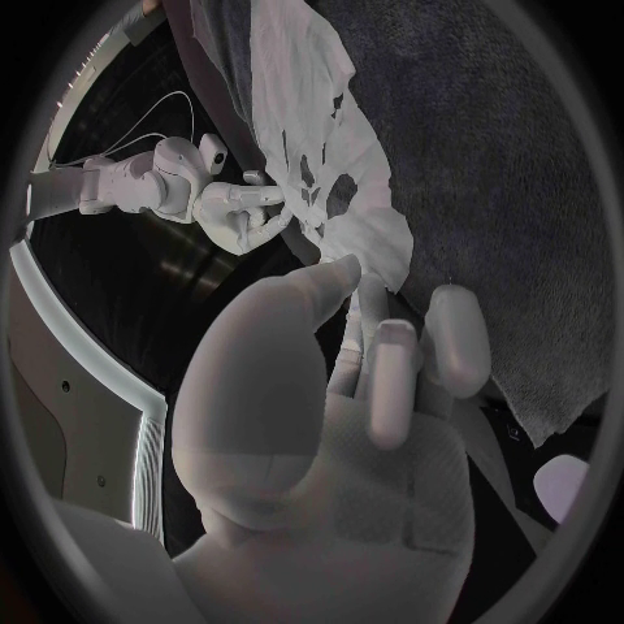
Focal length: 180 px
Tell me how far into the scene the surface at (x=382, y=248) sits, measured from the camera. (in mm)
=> 112 mm
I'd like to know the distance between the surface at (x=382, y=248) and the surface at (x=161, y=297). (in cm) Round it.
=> 127 cm
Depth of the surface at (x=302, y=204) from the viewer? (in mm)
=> 193 mm
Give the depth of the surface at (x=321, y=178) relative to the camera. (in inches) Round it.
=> 5 in
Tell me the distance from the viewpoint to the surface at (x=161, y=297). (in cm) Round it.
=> 87 cm
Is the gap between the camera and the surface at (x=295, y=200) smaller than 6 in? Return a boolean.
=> False
